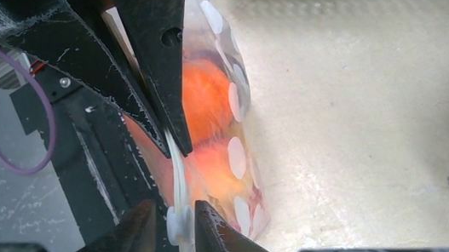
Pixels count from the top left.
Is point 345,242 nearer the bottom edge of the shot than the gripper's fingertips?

Yes

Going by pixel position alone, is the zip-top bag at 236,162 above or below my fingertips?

Above

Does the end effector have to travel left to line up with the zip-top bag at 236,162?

No

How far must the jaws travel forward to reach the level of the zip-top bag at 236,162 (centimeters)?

8.1 cm

